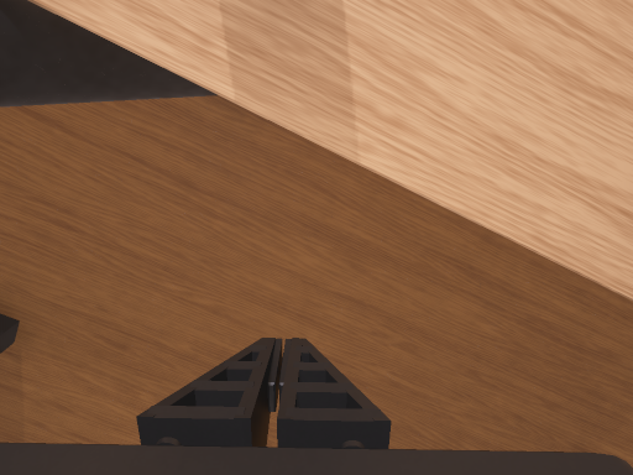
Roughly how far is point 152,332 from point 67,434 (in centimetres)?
59.7

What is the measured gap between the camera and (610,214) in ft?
1.042

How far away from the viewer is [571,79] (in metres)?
0.283

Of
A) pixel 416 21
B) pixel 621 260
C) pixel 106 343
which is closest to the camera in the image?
pixel 416 21

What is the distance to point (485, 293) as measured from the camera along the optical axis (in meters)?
1.251

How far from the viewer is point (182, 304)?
4.199 ft

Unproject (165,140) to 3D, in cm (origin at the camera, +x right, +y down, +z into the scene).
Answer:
(-42.1, -27.0, 109.8)

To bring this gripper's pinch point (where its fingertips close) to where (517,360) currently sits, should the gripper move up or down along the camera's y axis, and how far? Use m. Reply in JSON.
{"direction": "down", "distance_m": 0.381}

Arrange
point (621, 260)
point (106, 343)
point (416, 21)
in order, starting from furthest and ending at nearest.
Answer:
1. point (106, 343)
2. point (621, 260)
3. point (416, 21)

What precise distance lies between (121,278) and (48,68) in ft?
3.403

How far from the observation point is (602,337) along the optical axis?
4.269ft

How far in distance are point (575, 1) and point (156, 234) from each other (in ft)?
3.769

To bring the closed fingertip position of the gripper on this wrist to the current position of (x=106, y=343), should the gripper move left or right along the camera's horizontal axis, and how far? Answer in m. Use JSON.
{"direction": "left", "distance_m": 0.698}

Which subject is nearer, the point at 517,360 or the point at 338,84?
the point at 338,84

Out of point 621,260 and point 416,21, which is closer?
point 416,21

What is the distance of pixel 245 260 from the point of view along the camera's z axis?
4.008 feet

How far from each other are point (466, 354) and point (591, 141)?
1173 mm

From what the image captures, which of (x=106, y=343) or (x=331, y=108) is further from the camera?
(x=106, y=343)

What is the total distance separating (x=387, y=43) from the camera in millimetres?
277

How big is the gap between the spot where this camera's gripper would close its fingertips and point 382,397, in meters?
1.404

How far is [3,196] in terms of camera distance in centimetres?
116.0

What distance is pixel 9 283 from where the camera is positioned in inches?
49.65

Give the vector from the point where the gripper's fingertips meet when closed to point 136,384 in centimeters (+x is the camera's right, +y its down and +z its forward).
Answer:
(-62.4, 48.1, 126.9)

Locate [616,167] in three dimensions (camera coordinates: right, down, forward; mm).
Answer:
(231, -54, 305)

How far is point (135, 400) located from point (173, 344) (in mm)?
292

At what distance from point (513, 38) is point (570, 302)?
1.240 meters

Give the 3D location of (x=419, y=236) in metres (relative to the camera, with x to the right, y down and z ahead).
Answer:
(0.310, -0.002, 1.187)
